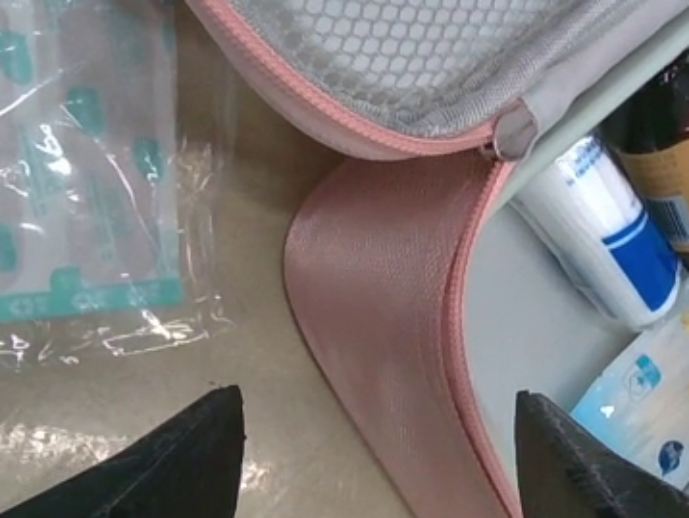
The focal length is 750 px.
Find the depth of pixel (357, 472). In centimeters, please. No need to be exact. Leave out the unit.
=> 25
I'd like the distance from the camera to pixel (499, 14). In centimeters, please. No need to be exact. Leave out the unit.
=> 16
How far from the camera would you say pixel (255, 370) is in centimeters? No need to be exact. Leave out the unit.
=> 23
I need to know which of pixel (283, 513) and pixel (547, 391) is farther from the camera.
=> pixel (547, 391)
